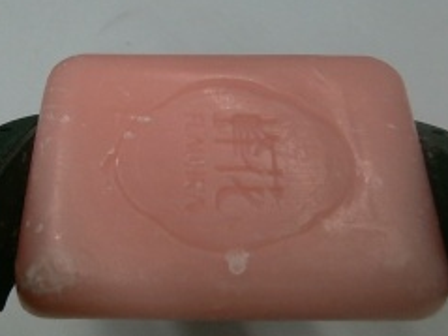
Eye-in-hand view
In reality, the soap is 49 mm wide.
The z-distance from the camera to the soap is 72 mm.
